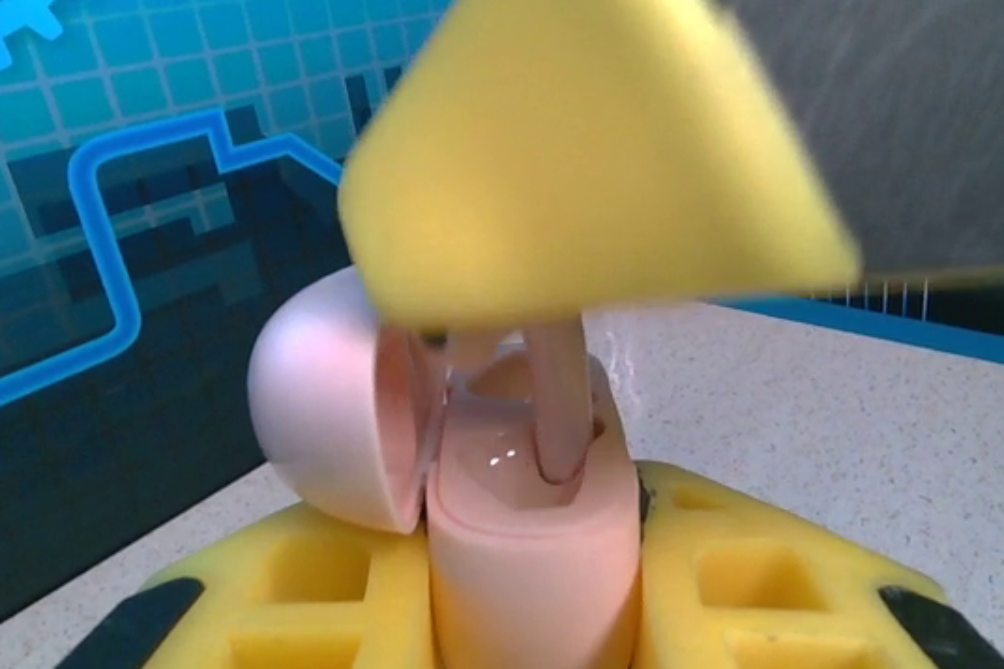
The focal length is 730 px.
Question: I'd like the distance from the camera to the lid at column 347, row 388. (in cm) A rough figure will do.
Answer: 6 centimeters from the camera.

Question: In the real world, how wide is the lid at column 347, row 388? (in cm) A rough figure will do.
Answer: About 2 centimeters.

